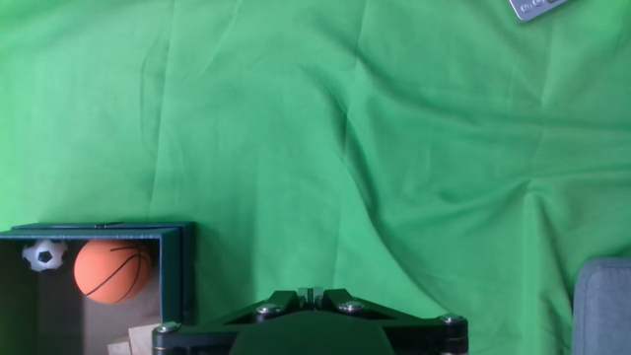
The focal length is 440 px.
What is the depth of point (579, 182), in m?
0.425
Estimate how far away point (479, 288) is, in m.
0.424
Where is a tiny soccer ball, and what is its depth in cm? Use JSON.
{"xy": [43, 255], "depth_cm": 37.8}
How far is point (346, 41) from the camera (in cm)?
42.6
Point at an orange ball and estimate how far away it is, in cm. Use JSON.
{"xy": [112, 270], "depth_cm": 35.4}
